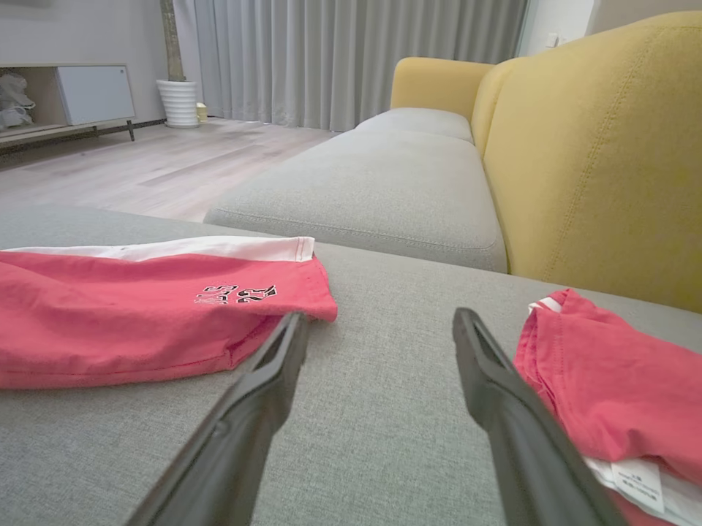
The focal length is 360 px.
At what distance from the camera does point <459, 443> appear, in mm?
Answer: 200
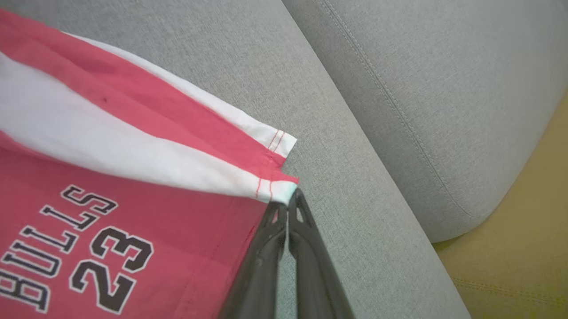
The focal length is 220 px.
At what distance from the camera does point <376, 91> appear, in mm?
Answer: 329
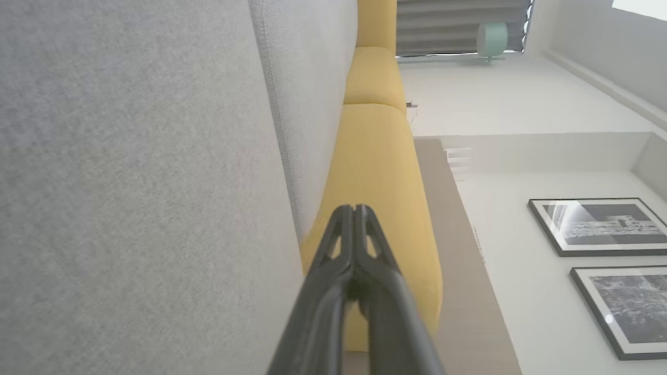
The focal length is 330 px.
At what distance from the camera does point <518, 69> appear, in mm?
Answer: 3031
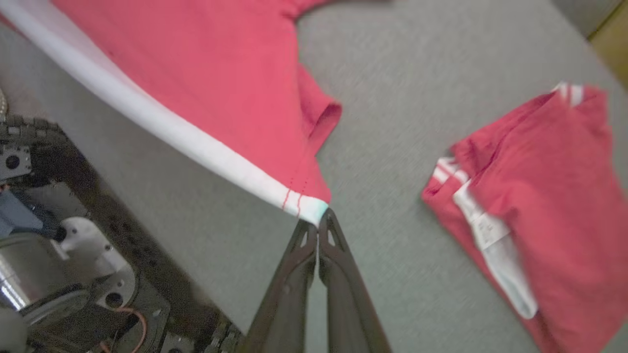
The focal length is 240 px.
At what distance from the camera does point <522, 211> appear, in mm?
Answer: 184
